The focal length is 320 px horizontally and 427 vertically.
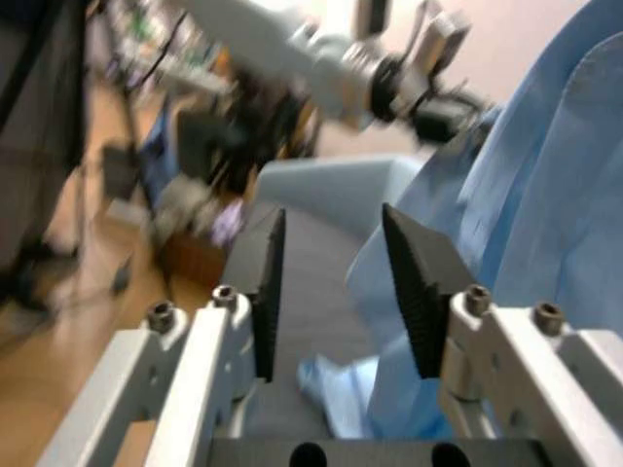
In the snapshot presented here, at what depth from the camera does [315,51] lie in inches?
17.73

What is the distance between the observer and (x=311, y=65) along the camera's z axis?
1.502 ft

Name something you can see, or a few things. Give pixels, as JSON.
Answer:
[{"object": "shirt", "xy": [545, 195]}]

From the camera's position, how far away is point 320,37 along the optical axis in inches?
17.62

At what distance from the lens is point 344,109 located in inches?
17.54

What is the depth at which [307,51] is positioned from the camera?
457mm
